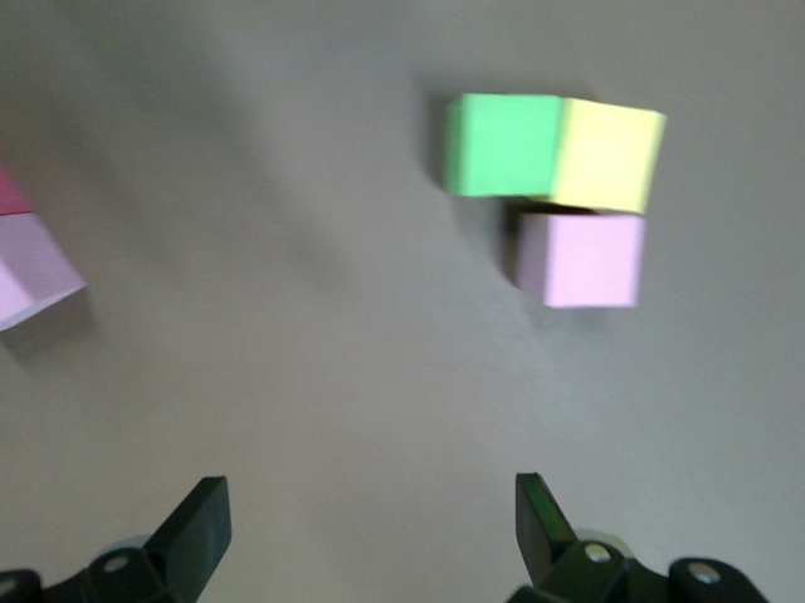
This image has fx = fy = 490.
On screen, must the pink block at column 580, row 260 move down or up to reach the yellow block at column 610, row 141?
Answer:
up
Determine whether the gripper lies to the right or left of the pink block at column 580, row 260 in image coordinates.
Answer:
left
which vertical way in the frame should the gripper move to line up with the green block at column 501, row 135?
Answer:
up
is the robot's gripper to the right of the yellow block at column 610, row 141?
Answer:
no
